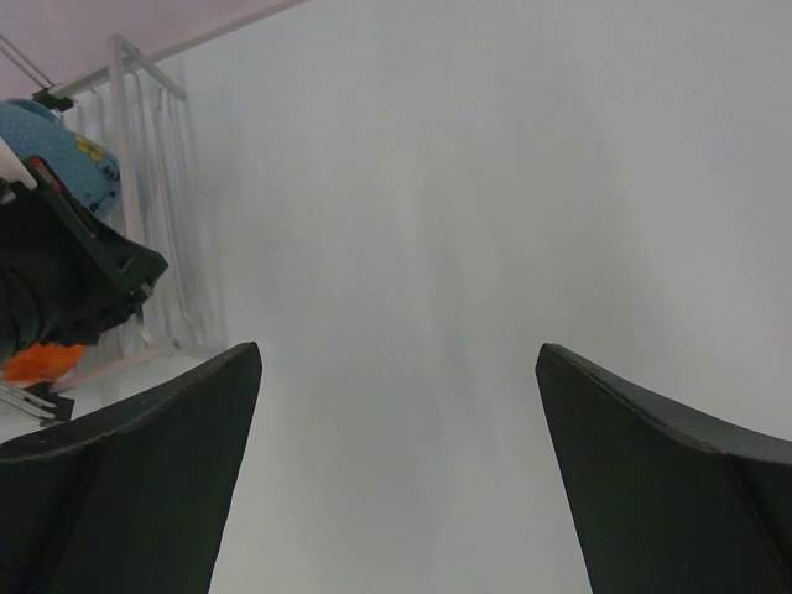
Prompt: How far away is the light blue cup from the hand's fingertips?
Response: Approximately 0.413 m

